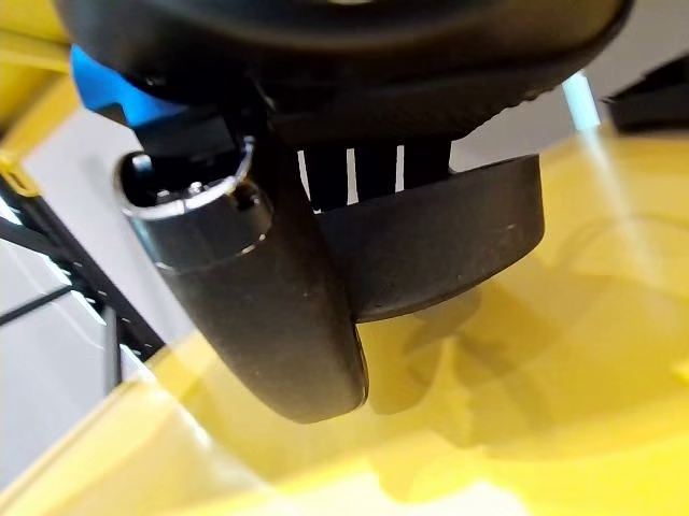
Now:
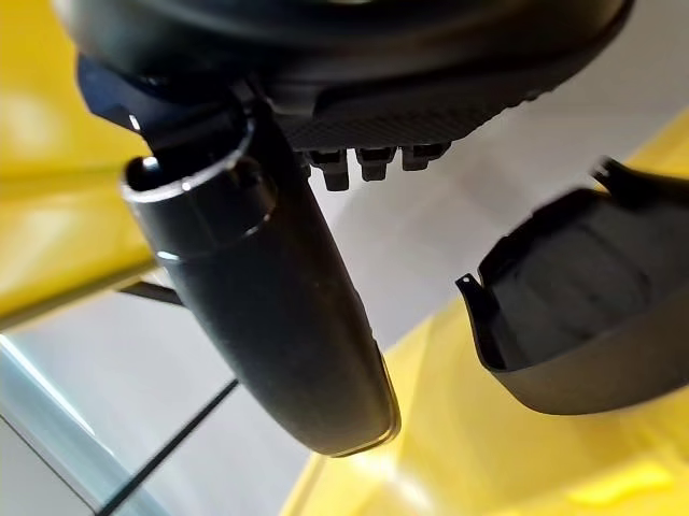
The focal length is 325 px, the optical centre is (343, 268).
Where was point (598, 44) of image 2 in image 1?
on the gripper
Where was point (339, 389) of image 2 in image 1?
on the gripper
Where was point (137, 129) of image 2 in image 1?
on the gripper
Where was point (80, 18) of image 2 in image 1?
on the gripper
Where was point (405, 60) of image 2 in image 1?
on the gripper
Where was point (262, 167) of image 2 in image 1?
on the gripper
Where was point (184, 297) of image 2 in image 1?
on the gripper
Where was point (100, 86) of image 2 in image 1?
on the gripper
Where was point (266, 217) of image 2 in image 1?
on the gripper
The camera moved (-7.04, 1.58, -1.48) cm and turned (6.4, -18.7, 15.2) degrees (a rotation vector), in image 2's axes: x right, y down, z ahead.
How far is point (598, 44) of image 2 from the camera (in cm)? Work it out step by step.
Same point in image 1: it moves with the camera, so can't triangulate
Estimated depth ≈ 5.3 cm
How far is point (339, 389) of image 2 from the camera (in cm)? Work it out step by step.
Same point in image 1: it moves with the camera, so can't triangulate
Estimated depth ≈ 7.4 cm
